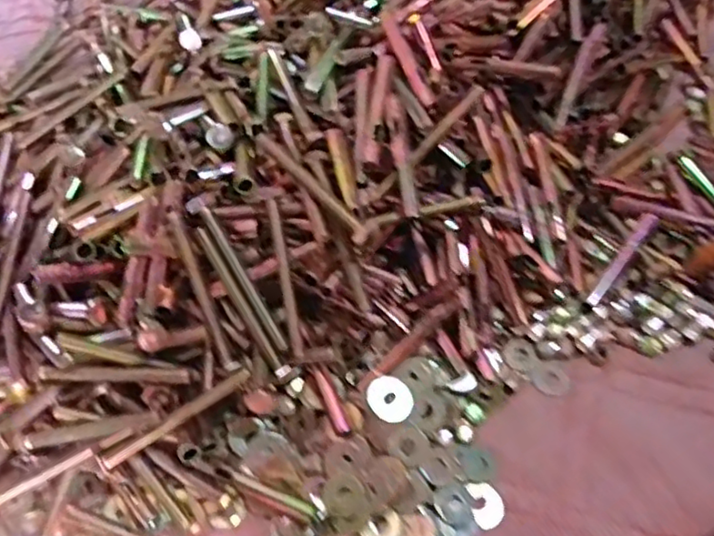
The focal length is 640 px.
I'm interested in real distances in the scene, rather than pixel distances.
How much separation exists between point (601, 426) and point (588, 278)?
0.107 m

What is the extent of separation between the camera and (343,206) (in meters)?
0.392

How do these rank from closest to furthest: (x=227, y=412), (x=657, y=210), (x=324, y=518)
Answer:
(x=324, y=518) → (x=227, y=412) → (x=657, y=210)

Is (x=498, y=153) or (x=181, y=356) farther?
(x=498, y=153)

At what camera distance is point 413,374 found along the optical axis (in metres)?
0.408

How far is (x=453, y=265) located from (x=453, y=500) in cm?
15.1

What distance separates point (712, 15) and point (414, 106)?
14.06 inches

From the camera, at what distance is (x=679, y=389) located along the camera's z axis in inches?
16.40

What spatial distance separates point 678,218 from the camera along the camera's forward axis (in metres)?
0.455

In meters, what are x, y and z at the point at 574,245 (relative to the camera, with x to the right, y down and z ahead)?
(0.161, -0.017, 0.472)

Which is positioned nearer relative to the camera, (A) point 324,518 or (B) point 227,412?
(A) point 324,518

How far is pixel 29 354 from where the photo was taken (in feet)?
1.388

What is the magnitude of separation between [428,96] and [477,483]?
0.817 feet

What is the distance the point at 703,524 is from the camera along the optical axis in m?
0.378

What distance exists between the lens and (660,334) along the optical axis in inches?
16.95

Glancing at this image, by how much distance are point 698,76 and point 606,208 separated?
17.7 cm

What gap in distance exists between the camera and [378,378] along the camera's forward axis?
39.9 cm

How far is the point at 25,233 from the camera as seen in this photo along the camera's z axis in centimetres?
44.6

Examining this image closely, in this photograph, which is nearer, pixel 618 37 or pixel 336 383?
pixel 336 383

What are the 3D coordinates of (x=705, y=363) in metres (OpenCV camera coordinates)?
(0.231, 0.063, 0.420)

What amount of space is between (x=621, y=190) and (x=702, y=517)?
224 mm

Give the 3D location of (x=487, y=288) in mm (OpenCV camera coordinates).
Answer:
(89, 14, 434)

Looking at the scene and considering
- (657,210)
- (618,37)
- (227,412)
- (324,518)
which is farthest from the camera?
(618,37)
